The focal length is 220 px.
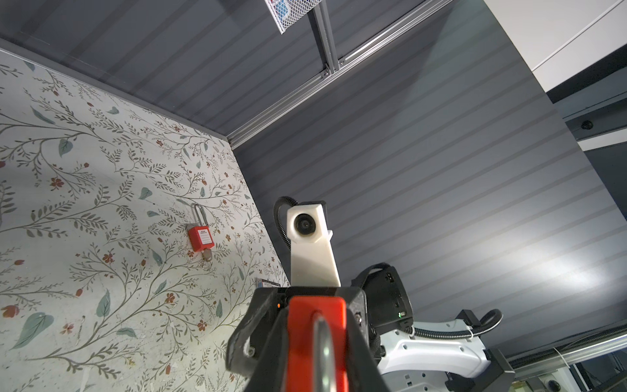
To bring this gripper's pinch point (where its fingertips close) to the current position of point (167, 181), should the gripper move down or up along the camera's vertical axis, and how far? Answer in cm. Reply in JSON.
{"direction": "up", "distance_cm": 8.1}

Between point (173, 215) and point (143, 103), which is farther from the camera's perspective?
point (143, 103)

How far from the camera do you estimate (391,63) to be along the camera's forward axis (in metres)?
0.729

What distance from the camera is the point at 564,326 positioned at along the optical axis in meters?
0.614

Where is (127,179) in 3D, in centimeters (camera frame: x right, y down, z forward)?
(-32.9, -2.9, 38.7)

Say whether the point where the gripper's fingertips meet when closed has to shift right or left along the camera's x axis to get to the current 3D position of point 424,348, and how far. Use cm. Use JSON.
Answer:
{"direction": "right", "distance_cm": 15.7}

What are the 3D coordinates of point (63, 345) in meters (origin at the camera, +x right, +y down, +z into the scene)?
(-0.271, 0.150, 0.237)

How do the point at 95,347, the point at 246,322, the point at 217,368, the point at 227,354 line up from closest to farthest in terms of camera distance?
the point at 227,354 < the point at 246,322 < the point at 95,347 < the point at 217,368

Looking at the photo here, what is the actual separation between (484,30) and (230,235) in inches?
36.63

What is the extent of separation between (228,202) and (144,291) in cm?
32.6

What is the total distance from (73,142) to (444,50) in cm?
92.6

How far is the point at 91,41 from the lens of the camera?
38.6cm

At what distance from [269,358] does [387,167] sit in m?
0.725

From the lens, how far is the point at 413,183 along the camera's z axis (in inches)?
27.89

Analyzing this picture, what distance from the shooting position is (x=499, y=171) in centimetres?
65.1

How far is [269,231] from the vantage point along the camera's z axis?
82.6 cm

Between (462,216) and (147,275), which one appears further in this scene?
(462,216)

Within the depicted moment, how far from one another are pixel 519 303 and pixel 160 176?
99.2 centimetres

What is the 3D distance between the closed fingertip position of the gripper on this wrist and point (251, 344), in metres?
0.113

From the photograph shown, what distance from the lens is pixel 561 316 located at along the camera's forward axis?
2.019 ft

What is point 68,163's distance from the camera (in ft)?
1.041

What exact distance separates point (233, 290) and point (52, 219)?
0.318 m

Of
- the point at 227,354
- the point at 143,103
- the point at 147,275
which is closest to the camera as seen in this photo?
the point at 227,354

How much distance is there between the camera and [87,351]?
25.1 centimetres

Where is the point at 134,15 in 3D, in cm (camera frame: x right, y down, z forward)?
(-31.1, -29.3, 38.1)

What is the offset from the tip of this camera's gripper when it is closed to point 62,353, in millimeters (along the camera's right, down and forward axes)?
(-268, 105, 140)

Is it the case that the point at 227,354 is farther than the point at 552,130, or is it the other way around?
the point at 552,130
